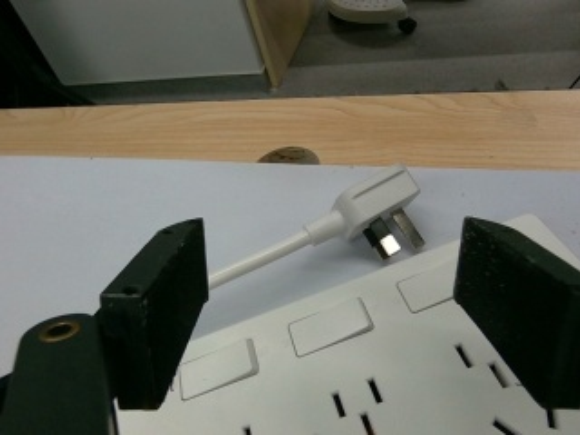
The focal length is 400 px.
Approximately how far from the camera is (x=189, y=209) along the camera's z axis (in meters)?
0.24

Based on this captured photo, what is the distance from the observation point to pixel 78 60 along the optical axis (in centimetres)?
158.7

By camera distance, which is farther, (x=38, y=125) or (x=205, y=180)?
(x=38, y=125)

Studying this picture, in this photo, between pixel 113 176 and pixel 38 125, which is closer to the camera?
pixel 113 176

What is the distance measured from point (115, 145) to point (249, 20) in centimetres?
113.3

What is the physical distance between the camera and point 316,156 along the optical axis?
278 millimetres

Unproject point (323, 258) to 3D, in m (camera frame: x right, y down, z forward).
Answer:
(0.017, 0.020, 0.195)

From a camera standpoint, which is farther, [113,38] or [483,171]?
[113,38]

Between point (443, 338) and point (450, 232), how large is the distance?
0.07m

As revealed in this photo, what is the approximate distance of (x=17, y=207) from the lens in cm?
28.6

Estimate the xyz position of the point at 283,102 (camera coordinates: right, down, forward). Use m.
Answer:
(-0.005, -0.097, 0.333)

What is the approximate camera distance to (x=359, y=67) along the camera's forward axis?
1476mm

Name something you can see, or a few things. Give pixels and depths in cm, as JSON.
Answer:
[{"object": "white plug", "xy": [377, 211], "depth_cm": 16.8}]

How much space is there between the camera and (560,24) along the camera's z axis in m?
1.36

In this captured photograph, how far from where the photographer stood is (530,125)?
0.817ft

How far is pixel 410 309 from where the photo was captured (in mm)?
142

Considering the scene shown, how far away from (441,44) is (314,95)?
51.6 cm

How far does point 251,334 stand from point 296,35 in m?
1.70
